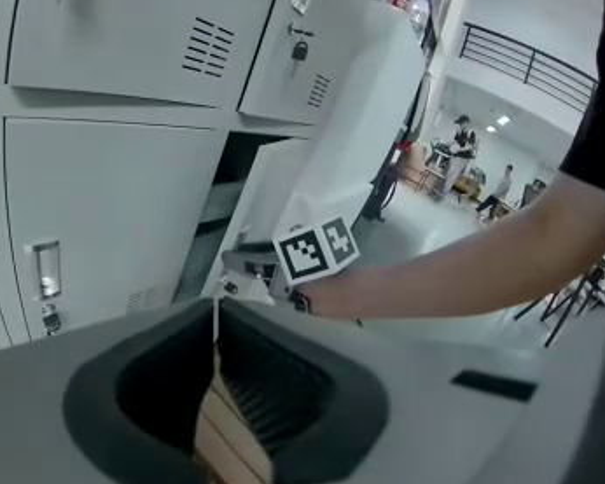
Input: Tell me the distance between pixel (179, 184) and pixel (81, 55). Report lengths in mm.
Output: 227 mm
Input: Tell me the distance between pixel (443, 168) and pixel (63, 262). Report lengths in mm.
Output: 4885 mm
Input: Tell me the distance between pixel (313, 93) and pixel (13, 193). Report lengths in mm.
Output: 514 mm
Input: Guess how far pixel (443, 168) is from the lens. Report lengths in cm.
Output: 423.1 cm
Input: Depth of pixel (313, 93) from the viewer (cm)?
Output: 47.4 cm
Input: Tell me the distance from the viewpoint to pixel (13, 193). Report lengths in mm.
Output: 154 mm
